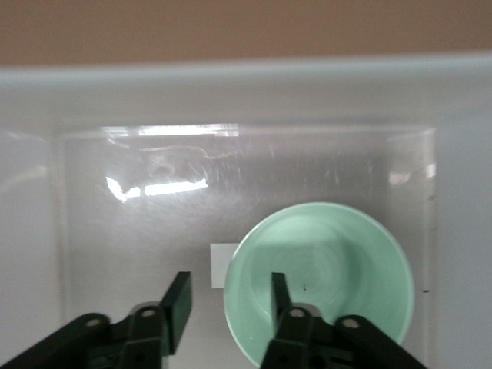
TCP approach offset of the bowl at (338, 269) ... 7 cm
sideways alignment to the bowl at (338, 269) ... 8 cm to the right
